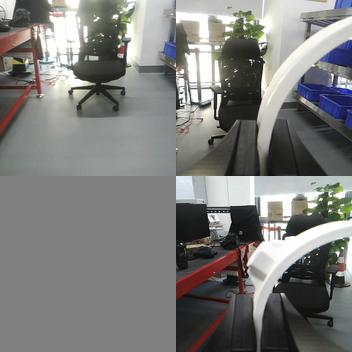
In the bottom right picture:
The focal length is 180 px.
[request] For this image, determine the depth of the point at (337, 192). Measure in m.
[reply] Approx. 2.630 m.
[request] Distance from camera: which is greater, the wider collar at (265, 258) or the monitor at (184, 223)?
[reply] The monitor.
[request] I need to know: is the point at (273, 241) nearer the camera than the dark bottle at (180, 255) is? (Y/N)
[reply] Y.
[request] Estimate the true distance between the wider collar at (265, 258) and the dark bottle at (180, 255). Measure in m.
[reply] Approx. 1.314 m.
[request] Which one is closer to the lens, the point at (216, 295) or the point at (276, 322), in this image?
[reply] The point at (276, 322).
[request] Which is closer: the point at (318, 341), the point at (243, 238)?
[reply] The point at (318, 341).
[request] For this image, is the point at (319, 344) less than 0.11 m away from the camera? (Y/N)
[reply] Y.
